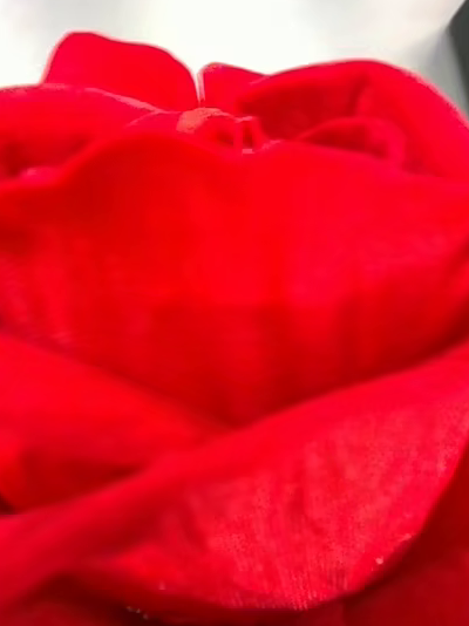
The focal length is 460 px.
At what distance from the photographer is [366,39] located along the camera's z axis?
4.974 feet

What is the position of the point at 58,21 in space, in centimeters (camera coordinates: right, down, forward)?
(-51.9, -85.7, 129.5)

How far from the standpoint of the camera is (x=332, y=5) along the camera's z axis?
153.3 centimetres

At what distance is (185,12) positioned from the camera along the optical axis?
4.601 feet

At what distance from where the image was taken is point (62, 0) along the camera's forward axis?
1.319 metres

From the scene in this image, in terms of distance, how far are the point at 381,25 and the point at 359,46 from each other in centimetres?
14.5

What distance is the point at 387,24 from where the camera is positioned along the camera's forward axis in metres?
1.553

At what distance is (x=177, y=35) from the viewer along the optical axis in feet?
4.499

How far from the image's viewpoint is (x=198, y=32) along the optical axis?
4.560 ft

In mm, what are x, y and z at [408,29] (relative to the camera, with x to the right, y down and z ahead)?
(610, -992, 1562)

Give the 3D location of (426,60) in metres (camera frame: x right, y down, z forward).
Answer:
(0.656, -0.865, 1.533)

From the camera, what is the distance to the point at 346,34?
59.33 inches

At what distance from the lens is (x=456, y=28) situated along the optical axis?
1530mm
